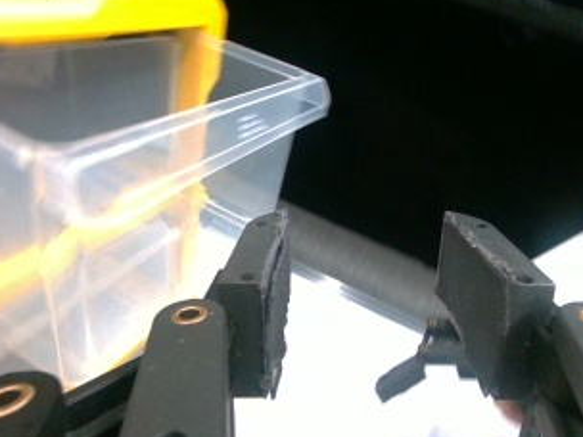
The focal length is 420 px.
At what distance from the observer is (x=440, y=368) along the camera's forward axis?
28.9cm

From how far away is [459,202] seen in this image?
1335 millimetres

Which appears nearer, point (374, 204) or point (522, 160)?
point (522, 160)

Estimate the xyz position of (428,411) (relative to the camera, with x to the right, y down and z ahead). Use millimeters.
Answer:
(132, 185, 388)

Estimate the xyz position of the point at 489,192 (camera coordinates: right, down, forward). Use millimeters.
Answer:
(632, -82, 1271)

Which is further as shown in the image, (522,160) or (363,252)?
(363,252)

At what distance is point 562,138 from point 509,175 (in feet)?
0.59

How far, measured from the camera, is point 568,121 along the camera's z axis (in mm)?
1052

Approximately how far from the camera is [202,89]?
0.655ft

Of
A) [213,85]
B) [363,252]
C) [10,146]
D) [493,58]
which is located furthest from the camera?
[363,252]

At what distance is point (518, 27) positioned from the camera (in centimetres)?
97.2

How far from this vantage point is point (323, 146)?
57.16 inches

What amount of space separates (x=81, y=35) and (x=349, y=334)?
1.271 feet

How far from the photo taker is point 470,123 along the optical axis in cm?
119.4

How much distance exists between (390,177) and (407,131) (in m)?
0.17

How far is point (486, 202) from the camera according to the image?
1293 mm

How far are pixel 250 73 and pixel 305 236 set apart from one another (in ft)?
4.72

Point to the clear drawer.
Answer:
(116,152)
